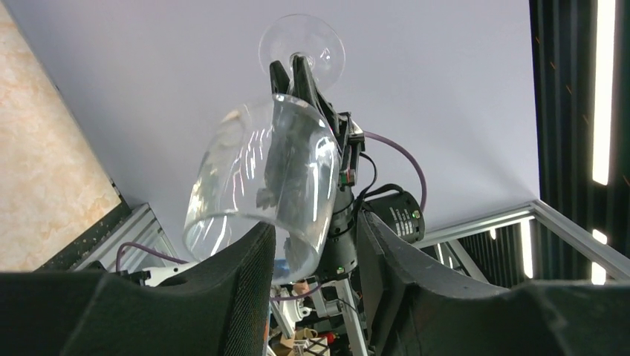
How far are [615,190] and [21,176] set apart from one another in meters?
2.749

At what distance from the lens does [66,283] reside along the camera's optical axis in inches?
1.31

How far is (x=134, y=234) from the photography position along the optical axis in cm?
71.4

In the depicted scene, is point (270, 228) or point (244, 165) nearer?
point (270, 228)

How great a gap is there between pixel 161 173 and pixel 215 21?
0.366 meters

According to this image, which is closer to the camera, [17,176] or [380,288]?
[380,288]

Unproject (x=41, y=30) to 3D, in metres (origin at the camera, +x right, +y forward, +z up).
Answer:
(-0.558, 0.637, 0.297)

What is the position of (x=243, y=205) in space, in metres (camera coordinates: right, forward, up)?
(-0.034, 0.143, -0.012)

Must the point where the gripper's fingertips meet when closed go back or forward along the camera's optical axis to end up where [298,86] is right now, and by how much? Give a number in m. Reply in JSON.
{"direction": "forward", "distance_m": 0.069}

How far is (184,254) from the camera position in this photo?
0.846 metres

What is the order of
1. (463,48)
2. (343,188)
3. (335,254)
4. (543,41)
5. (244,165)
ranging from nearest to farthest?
(244,165) < (343,188) < (335,254) < (463,48) < (543,41)

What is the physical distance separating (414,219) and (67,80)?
0.767m

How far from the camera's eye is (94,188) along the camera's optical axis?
642 millimetres

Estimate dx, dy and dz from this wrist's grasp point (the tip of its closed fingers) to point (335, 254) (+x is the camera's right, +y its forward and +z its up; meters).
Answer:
(0.014, 0.152, -0.053)

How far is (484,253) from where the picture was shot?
13.069ft

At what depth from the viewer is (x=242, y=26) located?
0.640 metres

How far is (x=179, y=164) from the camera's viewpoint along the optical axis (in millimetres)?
748

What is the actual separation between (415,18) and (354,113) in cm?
22.1

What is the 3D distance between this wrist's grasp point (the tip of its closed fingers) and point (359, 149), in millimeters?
173

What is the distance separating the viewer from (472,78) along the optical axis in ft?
2.219

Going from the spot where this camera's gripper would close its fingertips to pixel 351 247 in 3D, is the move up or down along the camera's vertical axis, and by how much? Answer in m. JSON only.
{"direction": "down", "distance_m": 0.047}

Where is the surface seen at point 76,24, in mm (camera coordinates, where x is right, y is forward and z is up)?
(-487, 635, 308)

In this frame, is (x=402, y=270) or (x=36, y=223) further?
(x=36, y=223)

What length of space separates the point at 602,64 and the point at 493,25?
5.634 feet

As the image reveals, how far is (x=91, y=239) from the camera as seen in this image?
60.3 cm

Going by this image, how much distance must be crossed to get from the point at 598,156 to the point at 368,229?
2581 mm

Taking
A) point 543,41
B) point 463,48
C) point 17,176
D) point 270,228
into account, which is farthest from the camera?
point 543,41
